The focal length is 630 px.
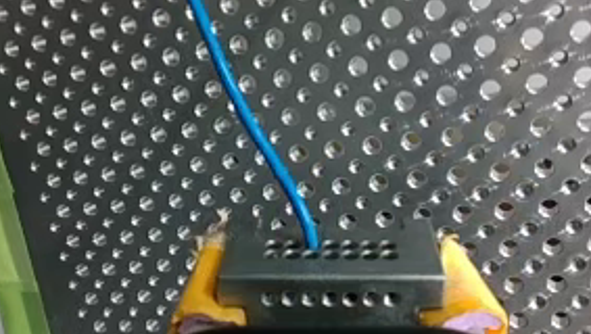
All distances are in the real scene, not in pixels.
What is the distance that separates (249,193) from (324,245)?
0.744 feet

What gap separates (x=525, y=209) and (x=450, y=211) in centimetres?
3.6

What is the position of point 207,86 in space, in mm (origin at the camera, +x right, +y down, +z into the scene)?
(-46, -43, 336)

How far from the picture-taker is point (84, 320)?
0.417m

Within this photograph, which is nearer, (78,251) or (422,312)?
(422,312)

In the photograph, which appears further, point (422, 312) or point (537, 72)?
point (537, 72)

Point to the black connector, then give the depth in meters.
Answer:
(331,259), 0.117 meters

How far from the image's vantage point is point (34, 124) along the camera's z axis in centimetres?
38.1

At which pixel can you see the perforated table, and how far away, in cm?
(552, 65), 27.5 cm

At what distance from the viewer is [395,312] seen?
0.367 feet

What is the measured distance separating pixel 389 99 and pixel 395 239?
19.0 centimetres

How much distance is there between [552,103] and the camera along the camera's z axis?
11.03 inches

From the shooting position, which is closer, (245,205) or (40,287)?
(245,205)

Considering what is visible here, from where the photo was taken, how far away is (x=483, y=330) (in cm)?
11.2

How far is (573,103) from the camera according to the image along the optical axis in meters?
0.277

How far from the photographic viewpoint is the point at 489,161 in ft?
0.975

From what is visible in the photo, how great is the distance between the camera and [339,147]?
0.323 m

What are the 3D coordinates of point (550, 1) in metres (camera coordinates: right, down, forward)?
(0.109, -0.071, 0.268)

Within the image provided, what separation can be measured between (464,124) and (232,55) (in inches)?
4.79
